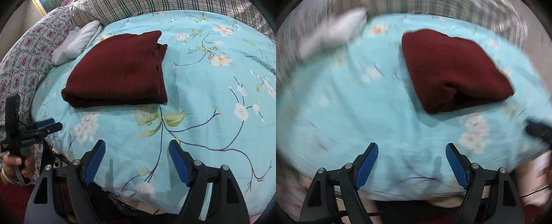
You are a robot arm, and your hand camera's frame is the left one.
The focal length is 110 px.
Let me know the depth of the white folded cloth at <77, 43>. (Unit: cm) That's 42.9 centimetres.
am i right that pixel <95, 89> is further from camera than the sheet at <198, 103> Yes.
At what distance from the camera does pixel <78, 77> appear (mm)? Approximately 192 millimetres.
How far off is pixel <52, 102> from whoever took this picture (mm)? Looks like 317 millimetres.
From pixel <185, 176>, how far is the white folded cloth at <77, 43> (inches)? It's about 26.9 inches.
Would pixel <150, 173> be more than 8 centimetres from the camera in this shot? Yes.
